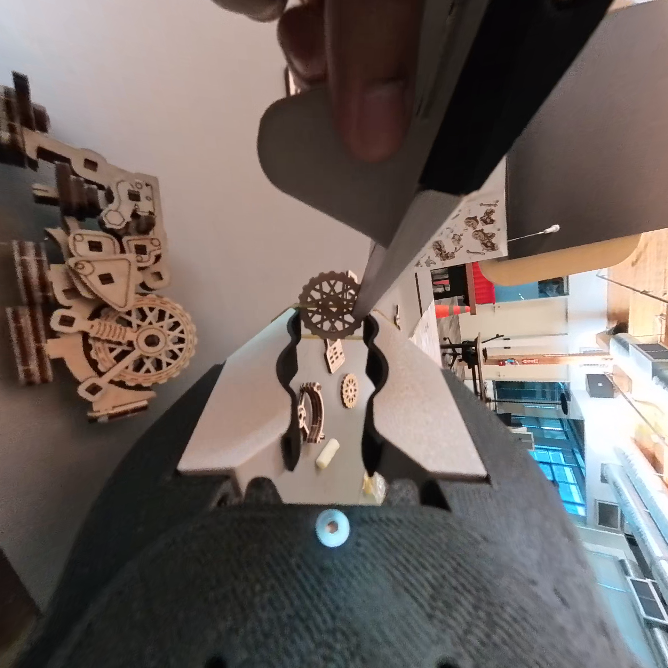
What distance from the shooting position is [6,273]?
88mm

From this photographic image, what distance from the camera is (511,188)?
408 millimetres

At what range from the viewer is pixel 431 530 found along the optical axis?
0.050 m

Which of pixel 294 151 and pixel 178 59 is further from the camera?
pixel 178 59

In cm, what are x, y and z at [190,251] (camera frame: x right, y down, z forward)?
(-7.3, -4.2, 14.2)

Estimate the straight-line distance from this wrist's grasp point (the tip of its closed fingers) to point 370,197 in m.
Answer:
0.074

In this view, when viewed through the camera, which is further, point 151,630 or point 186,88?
point 186,88

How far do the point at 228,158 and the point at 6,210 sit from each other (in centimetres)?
11.1

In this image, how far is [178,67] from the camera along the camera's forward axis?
0.470 feet

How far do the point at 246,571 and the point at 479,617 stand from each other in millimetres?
35

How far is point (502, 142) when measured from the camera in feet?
0.208

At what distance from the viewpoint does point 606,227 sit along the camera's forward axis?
1.379 feet

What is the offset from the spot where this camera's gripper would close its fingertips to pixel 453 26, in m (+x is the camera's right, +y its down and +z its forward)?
(0.025, -0.050, -0.094)

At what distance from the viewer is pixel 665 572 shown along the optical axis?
3.950 m

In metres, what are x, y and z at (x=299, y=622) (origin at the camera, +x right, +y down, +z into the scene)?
(-0.005, 0.041, 0.040)

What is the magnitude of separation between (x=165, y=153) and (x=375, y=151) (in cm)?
11.8

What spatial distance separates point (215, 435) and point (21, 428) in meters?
0.071

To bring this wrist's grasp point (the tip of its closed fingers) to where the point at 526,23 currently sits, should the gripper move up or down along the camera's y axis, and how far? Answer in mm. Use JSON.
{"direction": "up", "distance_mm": 40}

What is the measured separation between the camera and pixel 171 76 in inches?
5.49

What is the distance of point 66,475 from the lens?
9.6cm

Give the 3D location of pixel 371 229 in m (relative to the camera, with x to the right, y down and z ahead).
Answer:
(0.012, -0.034, 0.091)

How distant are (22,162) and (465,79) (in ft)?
0.404

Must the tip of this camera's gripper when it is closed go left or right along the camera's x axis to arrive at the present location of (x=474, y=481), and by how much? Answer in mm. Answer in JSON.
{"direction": "right", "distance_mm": 31}

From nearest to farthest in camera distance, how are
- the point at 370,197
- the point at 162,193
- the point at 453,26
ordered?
the point at 453,26 < the point at 370,197 < the point at 162,193

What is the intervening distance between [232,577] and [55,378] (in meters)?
0.098

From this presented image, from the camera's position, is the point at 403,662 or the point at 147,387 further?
the point at 147,387

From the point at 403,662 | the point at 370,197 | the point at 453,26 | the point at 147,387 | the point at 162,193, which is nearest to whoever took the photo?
the point at 403,662
